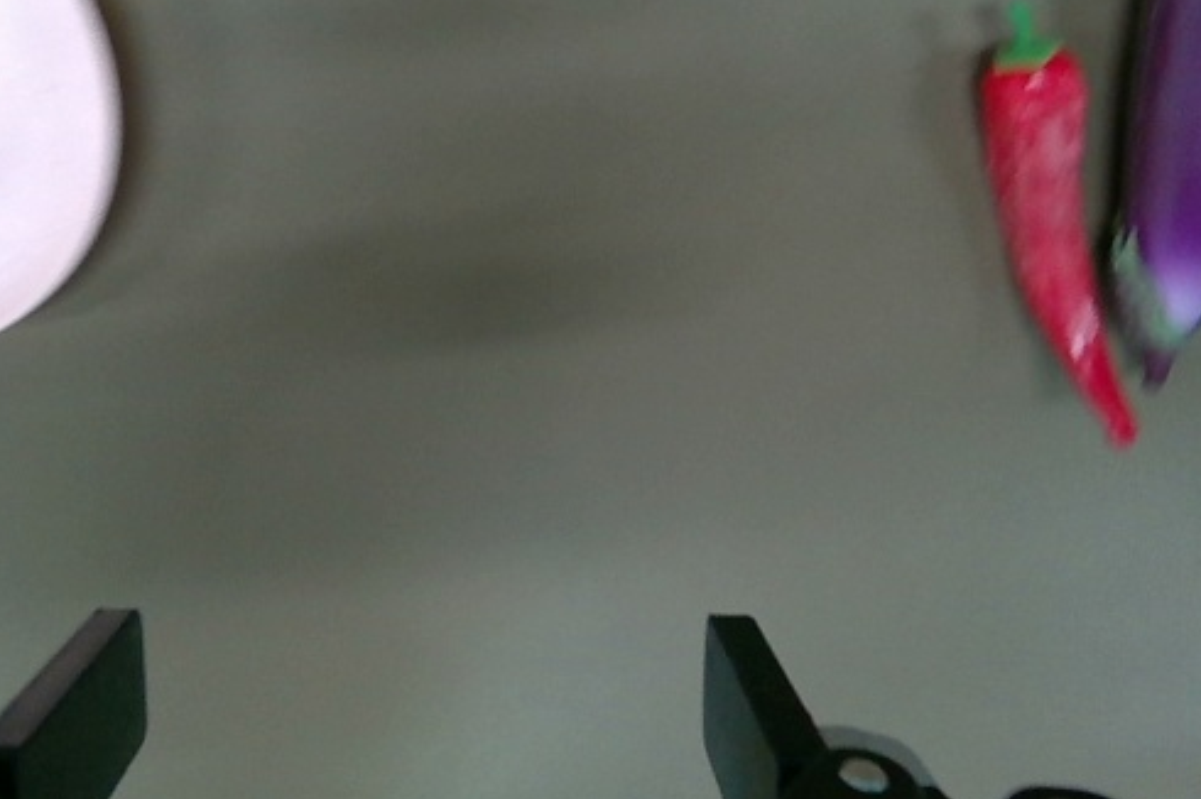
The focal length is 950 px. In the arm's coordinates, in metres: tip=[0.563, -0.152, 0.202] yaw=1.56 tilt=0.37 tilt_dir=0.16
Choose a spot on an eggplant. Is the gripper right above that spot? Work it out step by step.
Eggplant: pixel (1194, 47)
Spot straight below the gripper: (421, 197)
Gap right in the picture ≈ 0.267 m
Gap up in the picture ≈ 0.052 m
Picture right, in the arm's axes = (cos(yaw), sin(yaw)) = (cos(1.56), sin(1.56)) = (0.011, 1.000)
Picture up, in the arm's axes = (-sin(yaw), cos(yaw)) = (-1.000, 0.011)
Move = gap right × picture right + gap up × picture up = 0.267 × (0.011, 1.000) + 0.052 × (-1.000, 0.011) = (-0.049, 0.268) m
Goal = tip + move = (0.563, -0.152) + (-0.049, 0.268) = (0.514, 0.116) m
Distance to move = √((-0.049)² + 0.268²) = 0.272 m
Lined up (within 0.02 m)? 0.272 ≥ 0.02, so no
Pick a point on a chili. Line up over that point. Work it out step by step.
Chili: pixel (1050, 234)
Spot straight below the gripper: (421, 197)
Gap right in the picture ≈ 0.236 m
Gap up in the picture ≈ -0.018 m
Picture right, in the arm's axes = (cos(yaw), sin(yaw)) = (cos(1.56), sin(1.56)) = (0.011, 1.000)
Picture up, in the arm's axes = (-sin(yaw), cos(yaw)) = (-1.000, 0.011)
Move = gap right × picture right + gap up × picture up = 0.236 × (0.011, 1.000) + (-0.018) × (-1.000, 0.011) = (0.021, 0.236) m
Goal = tip + move = (0.563, -0.152) + (0.021, 0.236) = (0.584, 0.084) m
Distance to move = √(0.021² + 0.236²) = 0.237 m
Lined up before the move (within 0.02 m)? 0.237 ≥ 0.02, so no
